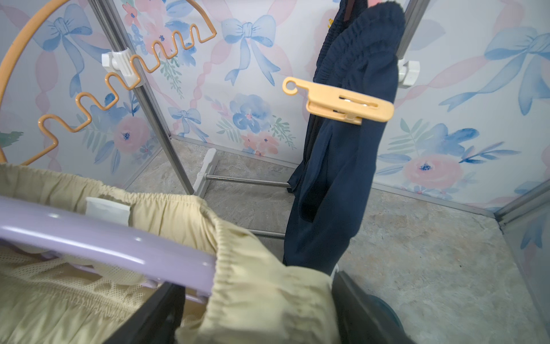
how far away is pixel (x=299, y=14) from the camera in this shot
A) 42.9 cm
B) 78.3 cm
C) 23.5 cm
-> A) 42.9 cm
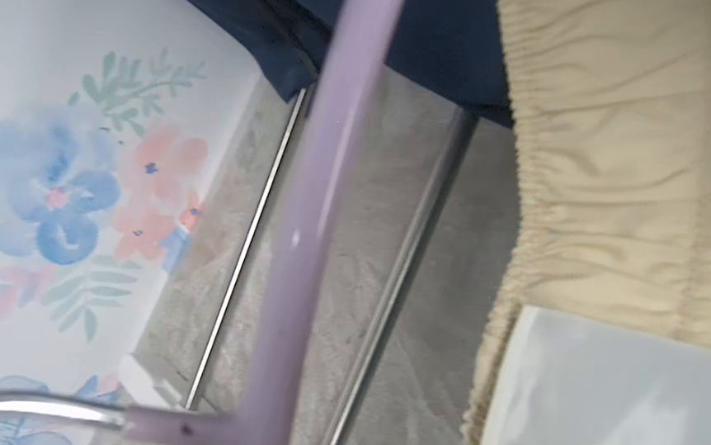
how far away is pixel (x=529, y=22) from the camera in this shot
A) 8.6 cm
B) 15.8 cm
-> B) 15.8 cm
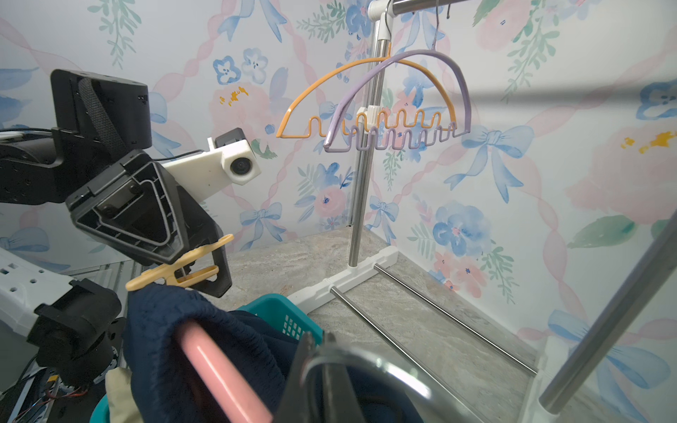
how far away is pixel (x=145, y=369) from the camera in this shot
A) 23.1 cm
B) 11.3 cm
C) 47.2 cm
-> B) 11.3 cm
